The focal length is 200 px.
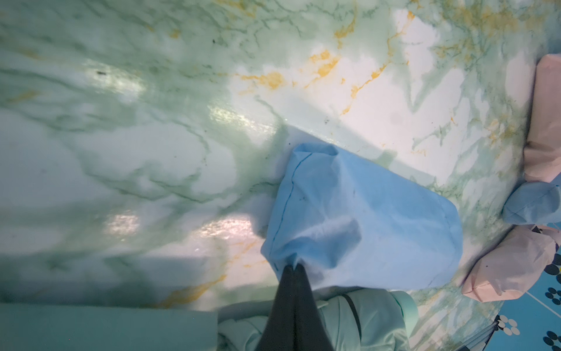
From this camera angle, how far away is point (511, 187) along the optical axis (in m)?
0.31

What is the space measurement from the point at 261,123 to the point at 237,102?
1.6 centimetres

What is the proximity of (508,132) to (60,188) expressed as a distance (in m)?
0.40

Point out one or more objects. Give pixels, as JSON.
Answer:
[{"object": "blue sleeve", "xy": [364, 218]}]

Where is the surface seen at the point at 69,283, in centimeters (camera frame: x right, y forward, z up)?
(-9.4, 8.4, -4.8)

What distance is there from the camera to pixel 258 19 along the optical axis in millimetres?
87

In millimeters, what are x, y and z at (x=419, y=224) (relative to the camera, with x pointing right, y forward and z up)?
(89, 136, -39)

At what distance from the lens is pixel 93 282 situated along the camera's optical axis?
8.8 cm

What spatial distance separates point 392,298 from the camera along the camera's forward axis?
0.577 feet

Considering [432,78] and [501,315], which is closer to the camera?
[432,78]

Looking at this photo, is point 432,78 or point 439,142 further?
point 439,142

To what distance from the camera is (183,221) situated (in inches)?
3.85

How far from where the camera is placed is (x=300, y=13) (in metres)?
0.09

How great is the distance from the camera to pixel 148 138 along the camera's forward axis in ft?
0.27

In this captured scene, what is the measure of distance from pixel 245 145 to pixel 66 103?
2.56 inches

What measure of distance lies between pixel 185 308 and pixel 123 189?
0.245 ft

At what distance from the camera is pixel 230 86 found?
3.53 inches

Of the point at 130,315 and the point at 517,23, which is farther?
the point at 517,23
